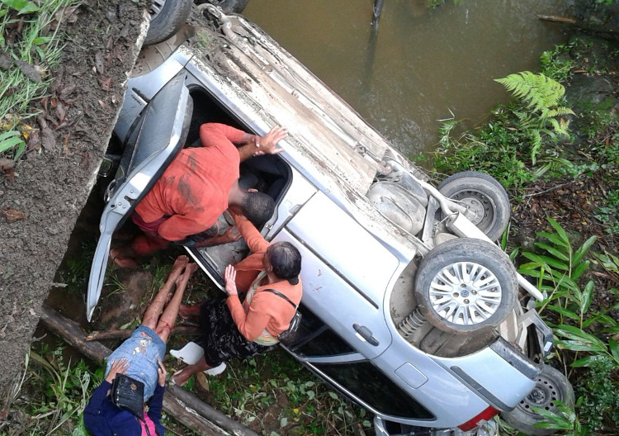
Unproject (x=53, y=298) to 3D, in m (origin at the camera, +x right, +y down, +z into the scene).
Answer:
(-2.25, 0.71, 4.61)

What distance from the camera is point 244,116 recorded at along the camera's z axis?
3.72m

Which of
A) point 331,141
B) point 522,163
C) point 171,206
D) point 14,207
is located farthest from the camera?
point 522,163

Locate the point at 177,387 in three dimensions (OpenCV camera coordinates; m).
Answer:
(-1.13, 1.46, 4.52)

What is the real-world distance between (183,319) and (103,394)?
152 centimetres

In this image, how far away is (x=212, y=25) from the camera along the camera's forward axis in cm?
451

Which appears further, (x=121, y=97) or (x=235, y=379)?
(x=235, y=379)

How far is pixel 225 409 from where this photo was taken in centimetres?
480

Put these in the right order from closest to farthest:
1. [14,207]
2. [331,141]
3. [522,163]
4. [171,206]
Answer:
1. [14,207]
2. [171,206]
3. [331,141]
4. [522,163]

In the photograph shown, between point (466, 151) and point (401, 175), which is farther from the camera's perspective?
point (466, 151)

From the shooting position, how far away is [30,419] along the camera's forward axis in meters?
3.87

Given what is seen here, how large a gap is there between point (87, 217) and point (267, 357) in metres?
2.13

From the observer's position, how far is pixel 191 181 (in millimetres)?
3523

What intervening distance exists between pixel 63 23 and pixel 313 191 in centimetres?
189

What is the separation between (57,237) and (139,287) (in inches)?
61.9

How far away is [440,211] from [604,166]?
2.57 m

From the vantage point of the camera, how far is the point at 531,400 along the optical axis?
4.95 meters

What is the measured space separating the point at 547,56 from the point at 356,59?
2.39m

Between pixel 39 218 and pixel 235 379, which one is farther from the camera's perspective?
pixel 235 379

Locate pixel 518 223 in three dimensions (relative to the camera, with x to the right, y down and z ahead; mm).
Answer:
(2326, 60, 5844)

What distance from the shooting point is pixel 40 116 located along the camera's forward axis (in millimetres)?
3096

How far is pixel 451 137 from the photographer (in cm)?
621

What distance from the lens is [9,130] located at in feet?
9.62
